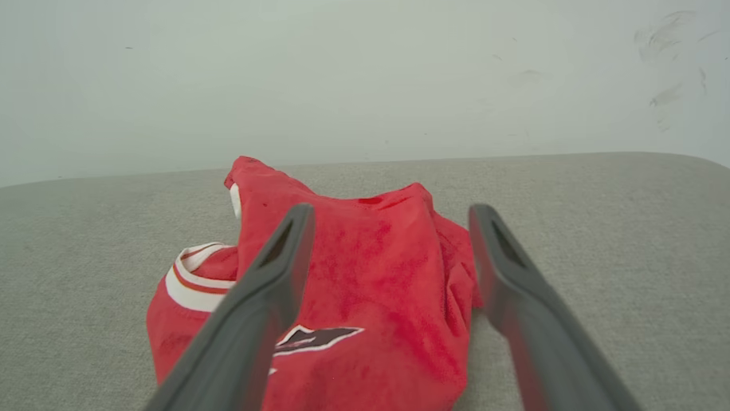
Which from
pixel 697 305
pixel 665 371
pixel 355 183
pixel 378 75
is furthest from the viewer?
pixel 378 75

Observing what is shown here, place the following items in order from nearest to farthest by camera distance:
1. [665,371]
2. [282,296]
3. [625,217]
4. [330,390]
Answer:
[282,296] → [330,390] → [665,371] → [625,217]

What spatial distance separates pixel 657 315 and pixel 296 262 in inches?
10.10

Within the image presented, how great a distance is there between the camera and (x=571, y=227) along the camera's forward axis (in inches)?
12.66

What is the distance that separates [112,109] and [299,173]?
0.451 m

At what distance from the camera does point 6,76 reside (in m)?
0.712

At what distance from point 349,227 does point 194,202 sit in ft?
0.784

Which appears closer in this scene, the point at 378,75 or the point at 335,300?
the point at 335,300

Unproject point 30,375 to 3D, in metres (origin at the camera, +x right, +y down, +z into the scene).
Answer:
(-0.218, 0.111, 0.258)

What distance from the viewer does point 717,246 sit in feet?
0.929

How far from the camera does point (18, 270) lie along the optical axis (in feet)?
1.189

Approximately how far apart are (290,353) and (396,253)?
10.8 cm

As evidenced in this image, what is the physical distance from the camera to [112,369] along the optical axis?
25.5 centimetres

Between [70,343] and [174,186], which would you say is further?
[174,186]

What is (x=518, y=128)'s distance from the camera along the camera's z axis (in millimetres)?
616

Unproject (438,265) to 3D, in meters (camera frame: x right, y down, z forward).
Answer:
(0.046, 0.037, 0.241)

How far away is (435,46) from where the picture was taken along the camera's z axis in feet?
1.882

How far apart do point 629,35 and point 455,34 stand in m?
0.251

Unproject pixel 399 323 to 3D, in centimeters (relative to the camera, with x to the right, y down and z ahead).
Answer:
(1.9, 6.5, 21.6)

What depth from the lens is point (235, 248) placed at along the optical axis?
0.262 m

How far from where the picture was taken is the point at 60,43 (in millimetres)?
664

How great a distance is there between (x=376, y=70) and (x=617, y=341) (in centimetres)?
49.9

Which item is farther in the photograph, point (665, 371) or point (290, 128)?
point (290, 128)
